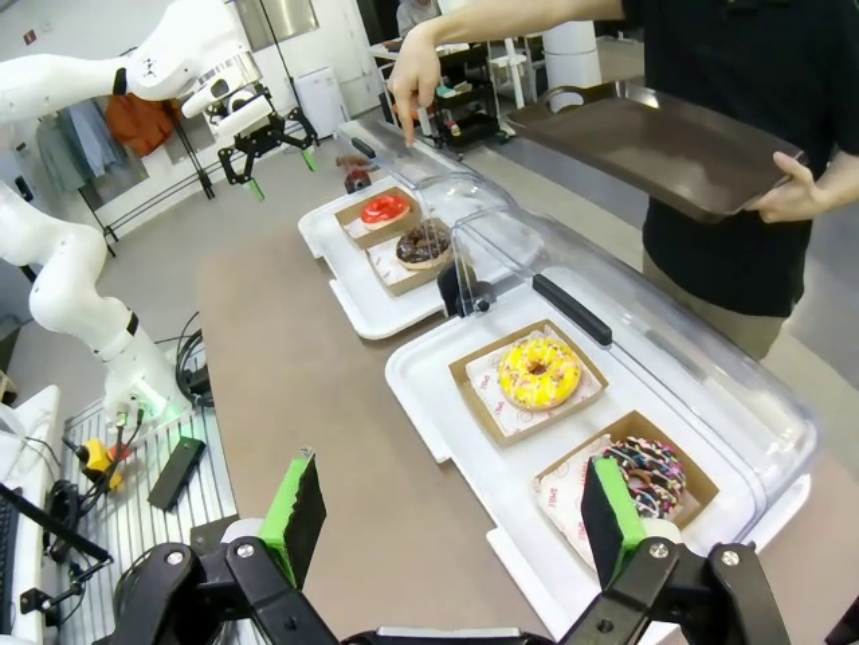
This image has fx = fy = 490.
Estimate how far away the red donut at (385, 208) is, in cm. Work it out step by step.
Physical size ≈ 9.1 cm
Edges: (363, 219), (407, 200)
Size in pixels = √((407 - 363)² + (219 - 200)²) = 48 px
Depth = focal length × physical size / size in pixels = 490 × 9.1 / 48 = 92.9 cm
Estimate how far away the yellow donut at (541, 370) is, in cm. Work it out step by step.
Physical size ≈ 9.4 cm
Edges: (499, 374), (580, 374)
Size in pixels = 580 - 499 = 81 px
Depth = focal length × physical size / size in pixels = 490 × 9.4 / 81 = 56.9 cm
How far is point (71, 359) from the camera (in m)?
2.384
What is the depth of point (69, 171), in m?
2.776
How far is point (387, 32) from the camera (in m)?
3.605
